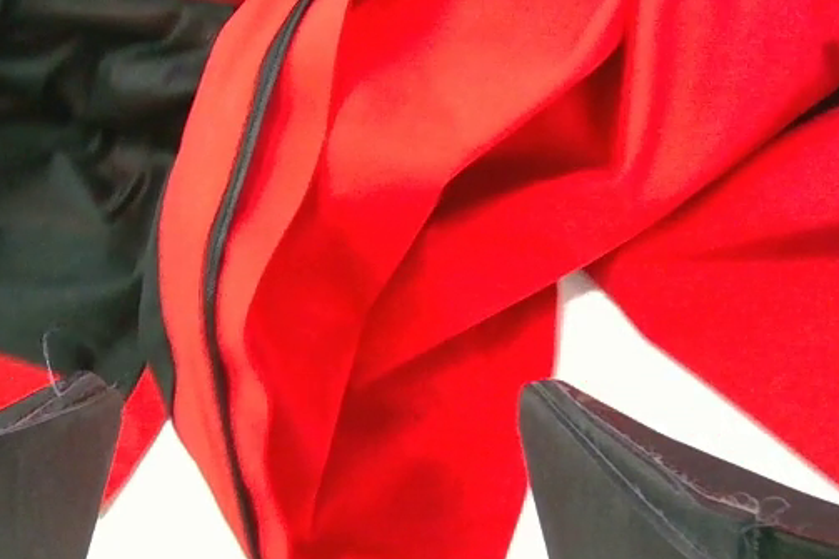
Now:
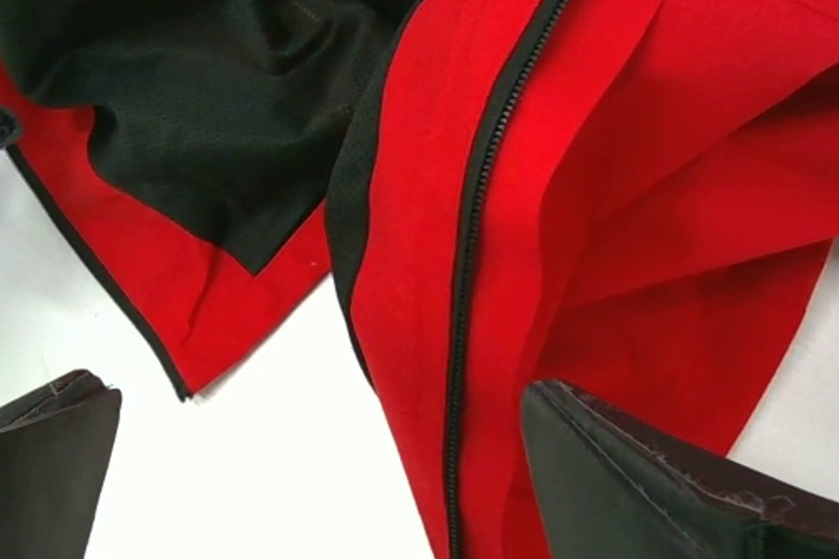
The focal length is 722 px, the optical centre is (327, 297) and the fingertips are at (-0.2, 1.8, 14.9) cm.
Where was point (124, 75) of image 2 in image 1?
out of view
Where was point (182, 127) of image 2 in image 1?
[32, 287]
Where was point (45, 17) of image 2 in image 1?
out of view
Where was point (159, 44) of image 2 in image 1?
out of view
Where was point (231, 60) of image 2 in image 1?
[65, 220]
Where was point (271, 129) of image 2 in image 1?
[108, 273]
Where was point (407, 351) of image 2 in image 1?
[215, 458]
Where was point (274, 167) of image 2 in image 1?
[117, 307]
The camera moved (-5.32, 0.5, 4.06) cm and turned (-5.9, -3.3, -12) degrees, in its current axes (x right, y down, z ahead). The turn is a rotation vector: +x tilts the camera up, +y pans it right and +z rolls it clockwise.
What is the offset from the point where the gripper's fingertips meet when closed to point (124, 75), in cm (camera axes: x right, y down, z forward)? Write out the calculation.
Match in image 1: out of view, so can't triangulate
Depth: about 32.1 cm
Right of the camera = (x - centre x) * depth / focal length = (124 - 327) * 32.1 / 722 = -9.0 cm
Down from the camera = (y - centre y) * depth / focal length = (75 - 297) * 32.1 / 722 = -9.9 cm
Offset = (right, down, depth) - fingertips = (-9.0, -9.9, 32.1) - (-0.2, 1.8, 14.9) = (-8.8, -11.7, 17.2) cm
Between the fingers? no
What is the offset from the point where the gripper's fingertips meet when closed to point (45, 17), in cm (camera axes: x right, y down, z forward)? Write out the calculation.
Match in image 1: out of view, so can't triangulate
Depth: about 30.3 cm
Right of the camera: about -11.9 cm
Down from the camera: about -11.9 cm
Offset = (right, down, depth) - fingertips = (-11.9, -11.9, 30.3) - (-0.2, 1.8, 14.9) = (-11.7, -13.7, 15.4) cm
Between the fingers? no
